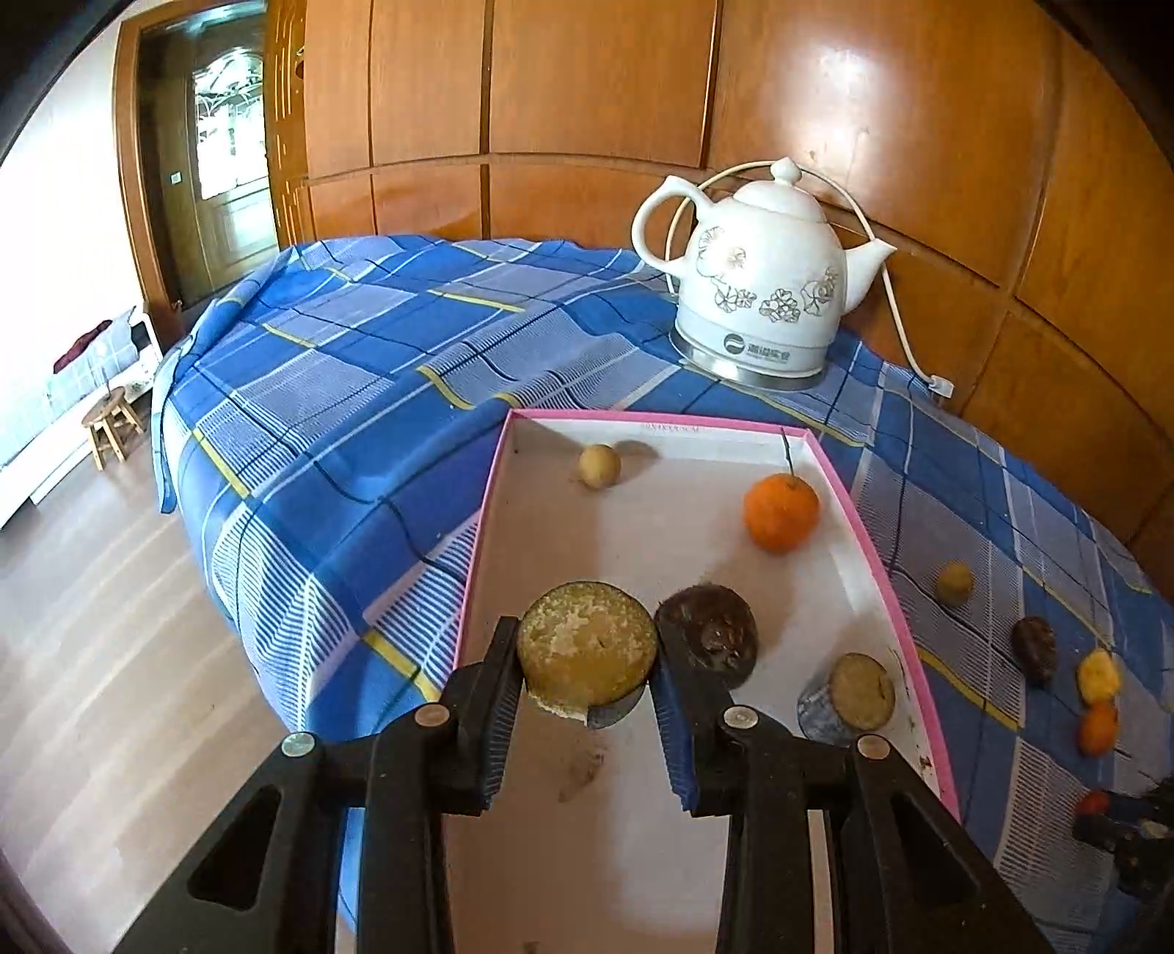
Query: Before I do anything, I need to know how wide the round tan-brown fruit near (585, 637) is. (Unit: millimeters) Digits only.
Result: 33
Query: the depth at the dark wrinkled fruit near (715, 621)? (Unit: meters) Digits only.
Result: 0.167
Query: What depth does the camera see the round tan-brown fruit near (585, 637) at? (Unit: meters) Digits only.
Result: 0.098
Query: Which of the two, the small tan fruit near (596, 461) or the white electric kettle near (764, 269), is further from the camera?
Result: white electric kettle
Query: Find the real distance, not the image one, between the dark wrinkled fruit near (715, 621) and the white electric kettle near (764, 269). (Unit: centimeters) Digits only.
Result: 27.1
